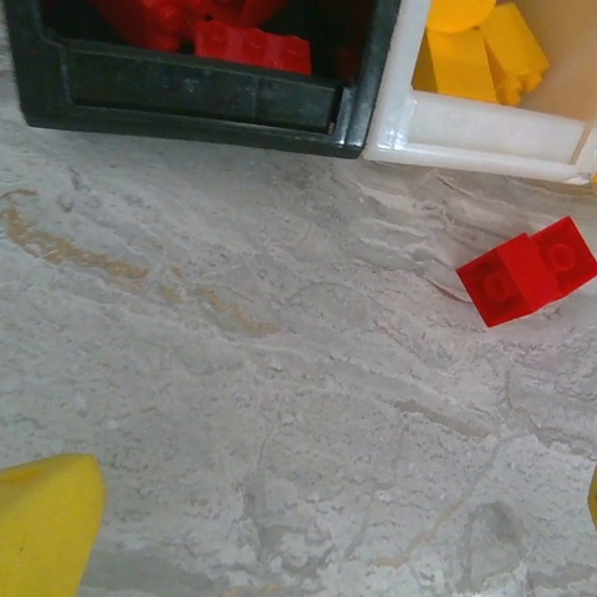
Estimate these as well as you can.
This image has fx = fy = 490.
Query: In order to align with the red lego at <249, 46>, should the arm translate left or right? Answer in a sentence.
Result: To line up with the red lego at <249, 46>, the gripper must shift left.
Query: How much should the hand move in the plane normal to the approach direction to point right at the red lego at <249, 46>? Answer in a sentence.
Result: To center the red lego at <249, 46> on the tool axis, the gripper moves 4cm left and 8cm up.
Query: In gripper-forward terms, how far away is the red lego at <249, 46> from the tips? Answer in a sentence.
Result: Counting only the direction the gripper points, the red lego at <249, 46> is ahead of the jaw tips by 15cm.
